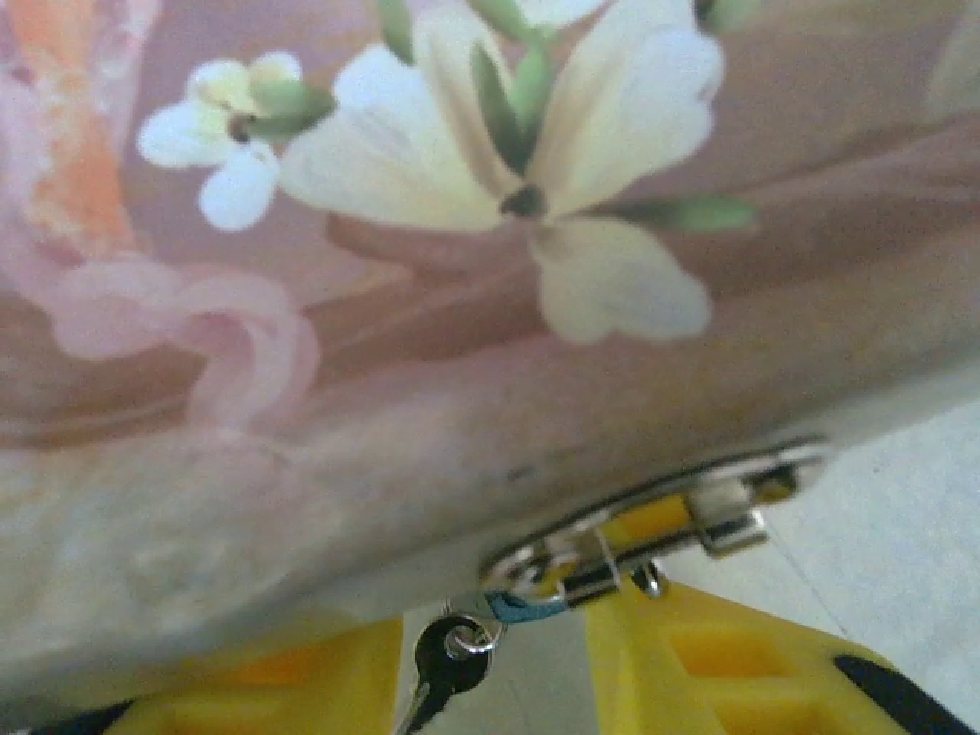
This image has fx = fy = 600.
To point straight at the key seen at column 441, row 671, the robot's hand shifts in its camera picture down.
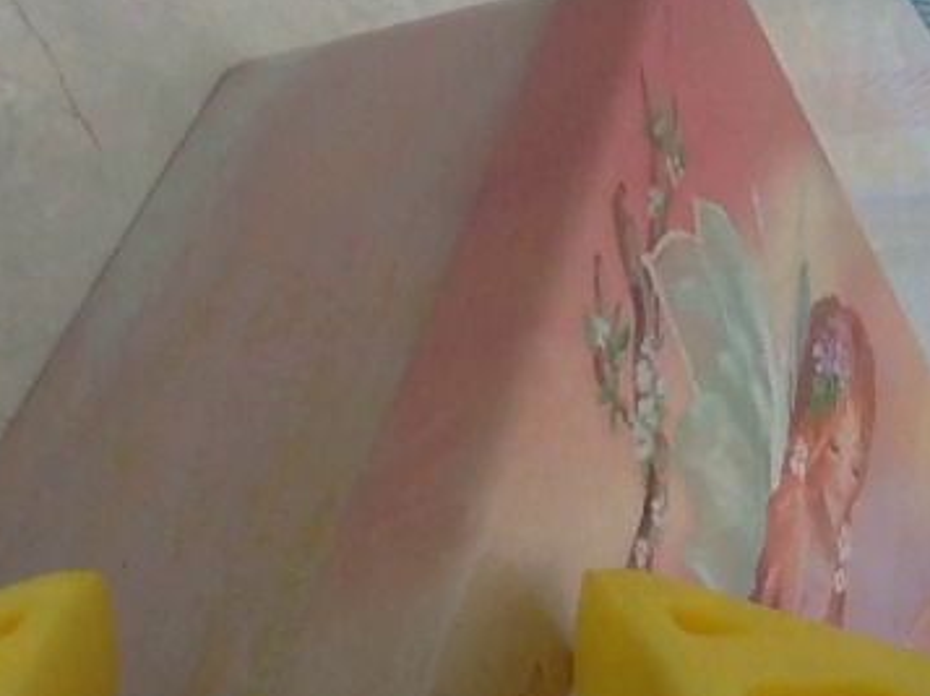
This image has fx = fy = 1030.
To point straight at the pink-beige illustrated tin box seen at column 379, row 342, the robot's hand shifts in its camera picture up.
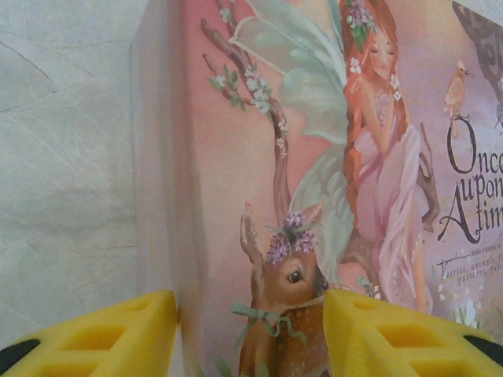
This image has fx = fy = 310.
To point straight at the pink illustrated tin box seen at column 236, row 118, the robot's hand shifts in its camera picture up.
